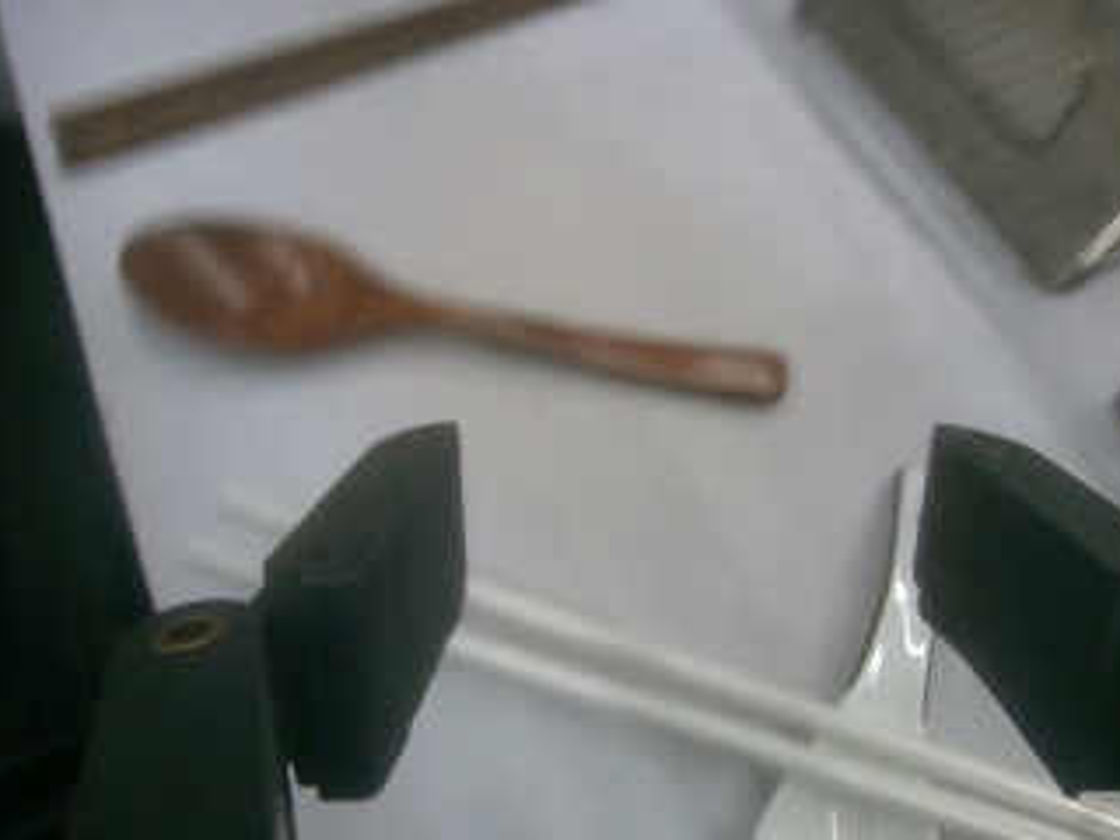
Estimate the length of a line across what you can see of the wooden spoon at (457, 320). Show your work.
True span ≈ 18.0 cm
Edge pixels: (122, 265), (785, 375)
Span in pixels = sqrt((785 - 122)^2 + (375 - 265)^2) = 672 px
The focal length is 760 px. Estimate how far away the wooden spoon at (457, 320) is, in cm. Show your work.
Depth = focal length * true span / span in pixels = 760 * 18.0 / 672 = 20.4 cm
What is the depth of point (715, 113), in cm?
26.5
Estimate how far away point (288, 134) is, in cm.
24.6
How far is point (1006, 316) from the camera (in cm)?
23.9
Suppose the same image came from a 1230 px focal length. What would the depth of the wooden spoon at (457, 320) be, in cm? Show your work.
Depth = focal length * true span / span in pixels = 1230 * 18.0 / 672 = 32.9 cm
